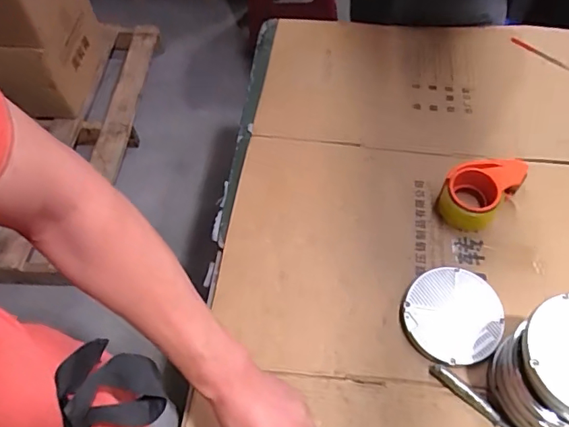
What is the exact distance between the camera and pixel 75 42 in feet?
5.14

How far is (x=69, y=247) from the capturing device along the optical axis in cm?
40.9

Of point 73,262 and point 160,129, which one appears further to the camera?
point 160,129

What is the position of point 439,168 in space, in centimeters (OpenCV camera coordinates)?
(26.1, -7.6, 79.7)

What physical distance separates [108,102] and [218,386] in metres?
1.41

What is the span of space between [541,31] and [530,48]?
109 millimetres

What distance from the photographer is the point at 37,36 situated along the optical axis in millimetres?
1359

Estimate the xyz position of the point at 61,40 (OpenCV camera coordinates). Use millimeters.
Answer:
(-659, -516, 1517)

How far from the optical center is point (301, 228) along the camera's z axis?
2.437 ft

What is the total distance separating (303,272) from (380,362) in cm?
16.7

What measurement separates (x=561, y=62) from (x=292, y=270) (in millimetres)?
721

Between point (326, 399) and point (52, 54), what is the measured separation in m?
1.27

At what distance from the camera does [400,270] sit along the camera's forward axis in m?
0.71

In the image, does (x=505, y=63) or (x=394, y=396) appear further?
(x=505, y=63)

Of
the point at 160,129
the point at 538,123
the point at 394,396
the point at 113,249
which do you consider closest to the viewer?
the point at 113,249

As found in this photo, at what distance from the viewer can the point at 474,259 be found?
71.1cm

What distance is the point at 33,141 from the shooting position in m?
0.37

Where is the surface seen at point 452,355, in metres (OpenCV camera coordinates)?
(0.222, 0.187, 0.630)

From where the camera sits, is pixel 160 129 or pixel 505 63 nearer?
pixel 505 63

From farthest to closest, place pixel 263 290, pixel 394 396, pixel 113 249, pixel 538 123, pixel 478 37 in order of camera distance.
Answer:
pixel 478 37 > pixel 538 123 > pixel 263 290 > pixel 394 396 > pixel 113 249

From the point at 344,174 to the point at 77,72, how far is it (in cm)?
114.2

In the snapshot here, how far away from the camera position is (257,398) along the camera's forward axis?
0.48m

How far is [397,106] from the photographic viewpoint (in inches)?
37.15
